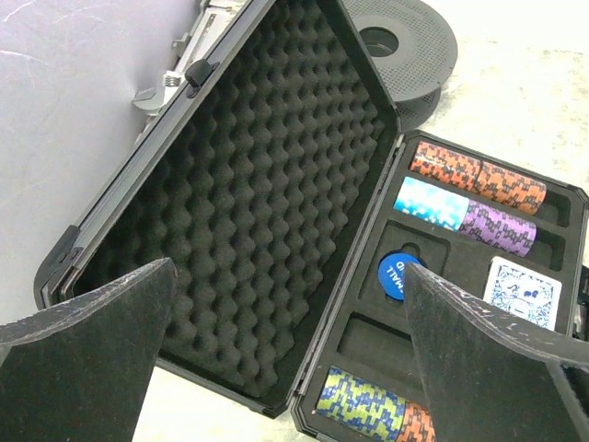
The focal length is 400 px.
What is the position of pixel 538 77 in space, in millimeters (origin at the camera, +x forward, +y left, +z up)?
(556, -350, 205)

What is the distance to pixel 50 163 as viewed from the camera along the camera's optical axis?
40.8cm

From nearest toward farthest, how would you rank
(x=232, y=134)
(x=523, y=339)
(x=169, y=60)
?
1. (x=523, y=339)
2. (x=232, y=134)
3. (x=169, y=60)

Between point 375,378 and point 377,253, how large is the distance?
0.12 metres

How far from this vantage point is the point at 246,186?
31.4 centimetres

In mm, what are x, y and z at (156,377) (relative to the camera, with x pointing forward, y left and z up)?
(390, 135, -153)

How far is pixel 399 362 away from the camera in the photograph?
0.36m

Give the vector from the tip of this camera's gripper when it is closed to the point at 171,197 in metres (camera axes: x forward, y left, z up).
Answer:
(0.117, 0.079, 0.034)

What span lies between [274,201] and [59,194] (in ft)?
0.84

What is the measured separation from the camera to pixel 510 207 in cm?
40.6

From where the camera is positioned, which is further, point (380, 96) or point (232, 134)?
point (380, 96)

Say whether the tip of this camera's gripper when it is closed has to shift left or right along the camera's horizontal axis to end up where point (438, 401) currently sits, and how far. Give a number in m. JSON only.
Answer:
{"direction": "right", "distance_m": 0.043}

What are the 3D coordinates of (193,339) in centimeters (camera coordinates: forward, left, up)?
(28.6, 7.2, -8.5)

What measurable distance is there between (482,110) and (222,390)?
0.48 metres

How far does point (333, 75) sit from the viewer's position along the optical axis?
38.9 centimetres

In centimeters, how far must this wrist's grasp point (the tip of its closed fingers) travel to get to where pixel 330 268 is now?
23.4

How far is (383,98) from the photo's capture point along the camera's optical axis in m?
0.42

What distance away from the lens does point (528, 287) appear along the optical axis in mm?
363

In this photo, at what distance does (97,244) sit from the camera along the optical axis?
0.21 meters

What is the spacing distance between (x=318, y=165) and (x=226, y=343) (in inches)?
7.13

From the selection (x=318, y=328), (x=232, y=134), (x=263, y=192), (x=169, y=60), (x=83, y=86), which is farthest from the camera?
(x=169, y=60)

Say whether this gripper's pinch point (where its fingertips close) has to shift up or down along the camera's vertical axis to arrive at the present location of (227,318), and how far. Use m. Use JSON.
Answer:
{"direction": "down", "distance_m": 0.057}

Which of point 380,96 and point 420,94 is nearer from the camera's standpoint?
point 380,96

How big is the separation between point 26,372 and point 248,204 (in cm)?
24.8

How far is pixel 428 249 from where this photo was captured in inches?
15.72

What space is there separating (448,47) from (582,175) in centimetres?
23.2
